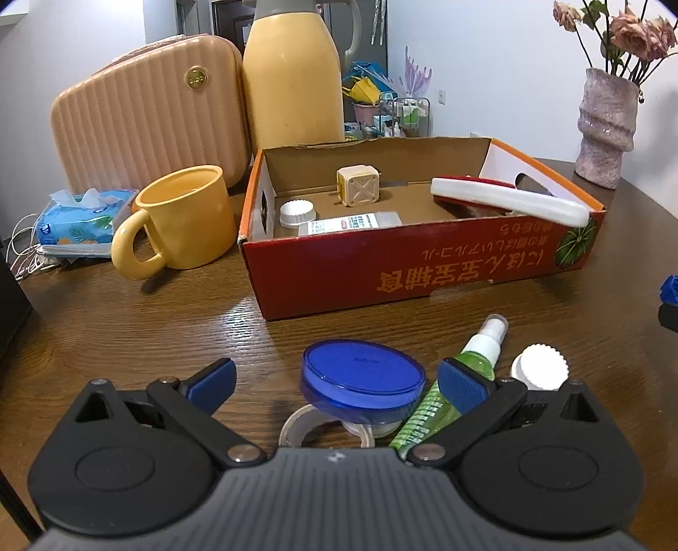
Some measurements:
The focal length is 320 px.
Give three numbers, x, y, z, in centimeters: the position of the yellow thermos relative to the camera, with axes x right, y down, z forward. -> (-5.7, -25.9, 33.6)
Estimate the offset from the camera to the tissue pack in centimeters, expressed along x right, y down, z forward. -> (-30.4, -7.3, 27.9)
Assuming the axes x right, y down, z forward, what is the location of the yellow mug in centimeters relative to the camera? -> (-13.7, -5.6, 26.1)
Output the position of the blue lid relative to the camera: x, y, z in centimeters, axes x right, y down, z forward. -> (1.2, 4.5, 15.1)
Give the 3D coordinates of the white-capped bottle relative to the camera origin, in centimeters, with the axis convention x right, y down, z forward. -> (-4.3, -7.5, 32.9)
